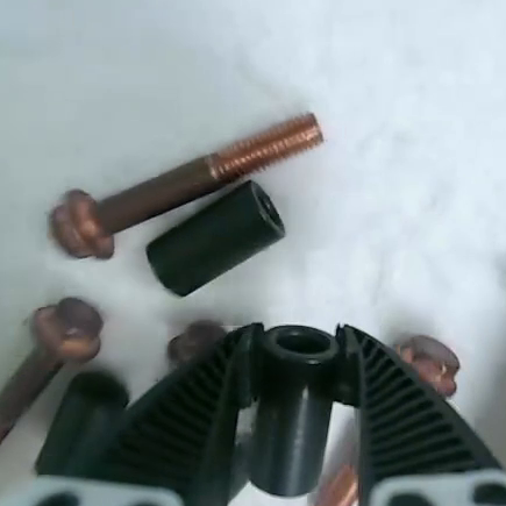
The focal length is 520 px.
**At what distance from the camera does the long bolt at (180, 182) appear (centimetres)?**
13.6 centimetres.

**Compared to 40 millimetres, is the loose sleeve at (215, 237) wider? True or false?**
False.

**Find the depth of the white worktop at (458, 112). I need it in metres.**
0.138 metres.

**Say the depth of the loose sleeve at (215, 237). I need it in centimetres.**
13.5 centimetres.

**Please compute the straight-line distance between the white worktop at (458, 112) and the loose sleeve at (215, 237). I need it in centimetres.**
7.1 centimetres.

